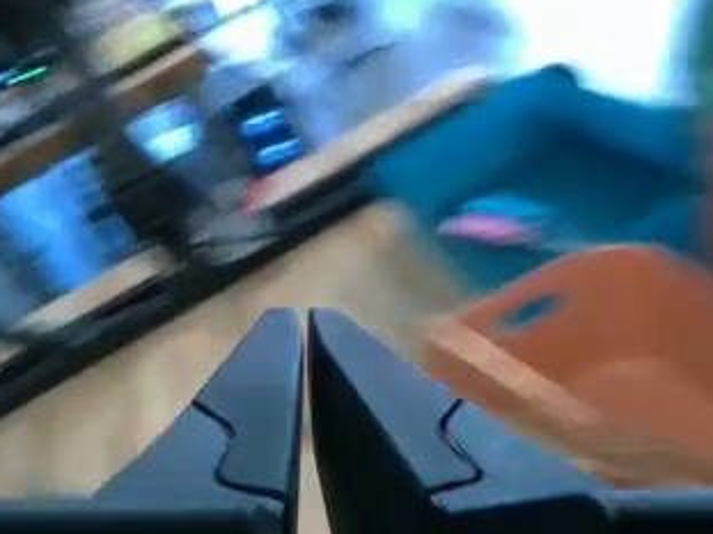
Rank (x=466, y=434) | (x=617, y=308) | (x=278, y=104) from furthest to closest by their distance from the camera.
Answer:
(x=278, y=104) > (x=617, y=308) > (x=466, y=434)

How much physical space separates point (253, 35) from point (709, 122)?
3489mm

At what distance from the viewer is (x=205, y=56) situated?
162.7 centimetres

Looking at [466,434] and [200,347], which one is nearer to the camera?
[466,434]

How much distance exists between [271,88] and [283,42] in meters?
1.12

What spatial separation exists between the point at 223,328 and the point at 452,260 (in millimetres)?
215

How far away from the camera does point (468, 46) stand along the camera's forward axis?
10.999 feet

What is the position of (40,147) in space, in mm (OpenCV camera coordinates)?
(-709, -267, 1582)

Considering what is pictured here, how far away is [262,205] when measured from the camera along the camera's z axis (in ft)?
2.63

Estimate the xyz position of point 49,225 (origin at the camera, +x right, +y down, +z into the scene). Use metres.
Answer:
(-0.839, -0.112, 1.942)

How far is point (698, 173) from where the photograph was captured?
374 millimetres

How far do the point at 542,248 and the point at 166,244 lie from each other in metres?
0.34

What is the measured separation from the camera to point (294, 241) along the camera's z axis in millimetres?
748

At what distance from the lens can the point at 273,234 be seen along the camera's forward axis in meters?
0.74

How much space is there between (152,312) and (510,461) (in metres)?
0.69

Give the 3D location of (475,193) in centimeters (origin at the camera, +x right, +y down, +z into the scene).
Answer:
(10.5, -6.8, 69.8)

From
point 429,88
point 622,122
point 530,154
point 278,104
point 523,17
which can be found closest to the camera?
point 622,122

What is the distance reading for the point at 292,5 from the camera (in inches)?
142.00

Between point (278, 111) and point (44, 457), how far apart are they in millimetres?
2107

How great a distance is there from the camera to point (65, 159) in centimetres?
163.5

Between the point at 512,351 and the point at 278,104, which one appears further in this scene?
the point at 278,104

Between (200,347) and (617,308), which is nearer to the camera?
(617,308)

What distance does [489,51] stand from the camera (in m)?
3.20
